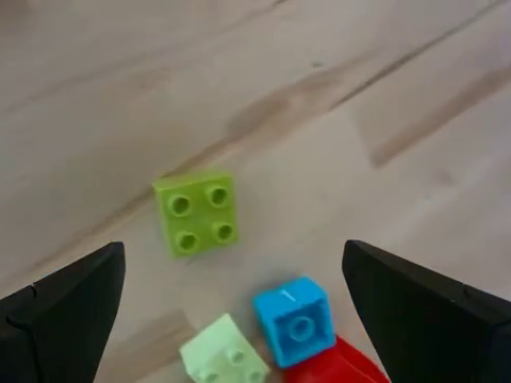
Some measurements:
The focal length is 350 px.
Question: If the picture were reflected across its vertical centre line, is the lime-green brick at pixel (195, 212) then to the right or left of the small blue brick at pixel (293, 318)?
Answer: right

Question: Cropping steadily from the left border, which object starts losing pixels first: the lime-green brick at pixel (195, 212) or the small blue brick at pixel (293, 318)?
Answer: the lime-green brick

